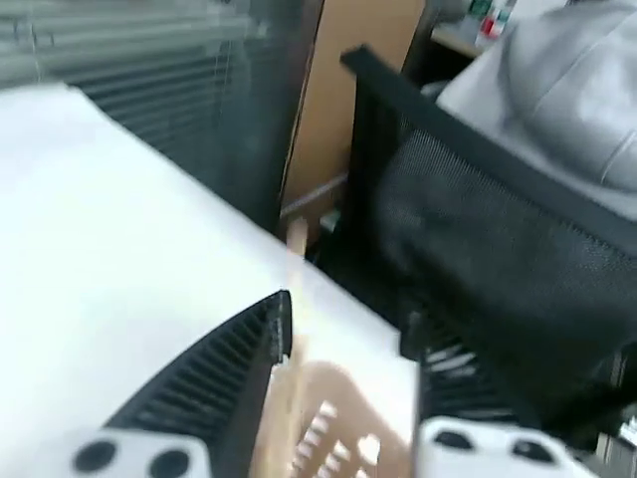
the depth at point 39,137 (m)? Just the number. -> 0.496
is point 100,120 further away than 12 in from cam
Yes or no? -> yes
